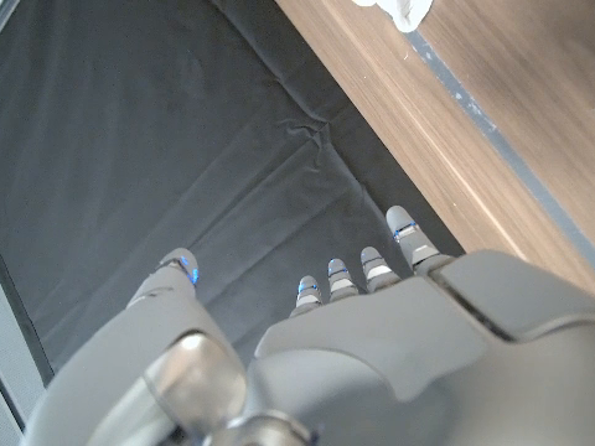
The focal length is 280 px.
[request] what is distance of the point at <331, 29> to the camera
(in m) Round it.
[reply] ~0.37 metres
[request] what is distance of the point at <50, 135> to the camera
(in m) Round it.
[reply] ~0.64 metres
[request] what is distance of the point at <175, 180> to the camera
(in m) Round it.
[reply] ~0.56 metres
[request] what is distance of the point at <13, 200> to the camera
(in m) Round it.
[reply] ~0.67 metres
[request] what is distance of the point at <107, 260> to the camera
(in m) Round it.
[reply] ~0.59 metres
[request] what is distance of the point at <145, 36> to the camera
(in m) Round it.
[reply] ~0.59 metres
